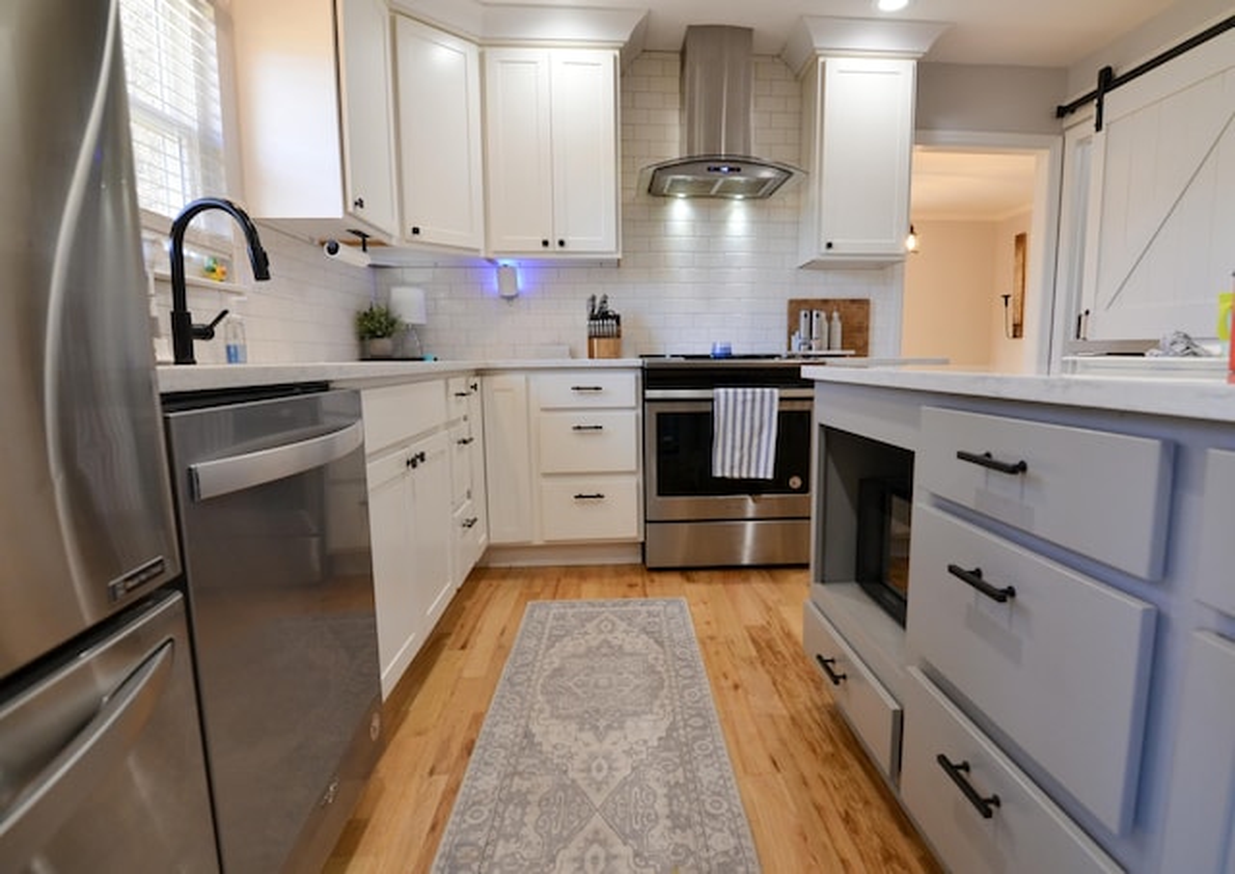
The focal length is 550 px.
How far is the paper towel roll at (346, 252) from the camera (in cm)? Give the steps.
Opposite edges: (322, 247), (370, 261)
Physical span ≈ 20.3 cm
Span in the image = √((370 − 322)² + (261 − 247)²) = 50 px
Distance from the camera = focal length × physical span / span in the image = 550 × 20.3 / 50 = 223.3 cm
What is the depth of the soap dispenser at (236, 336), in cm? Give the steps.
Opposite edges: (233, 313), (237, 364)
Physical span ≈ 16.1 cm
Span in the image = √((237 − 233)² + (364 − 313)²) = 51 px
Distance from the camera = focal length × physical span / span in the image = 550 × 16.1 / 51 = 173.6 cm
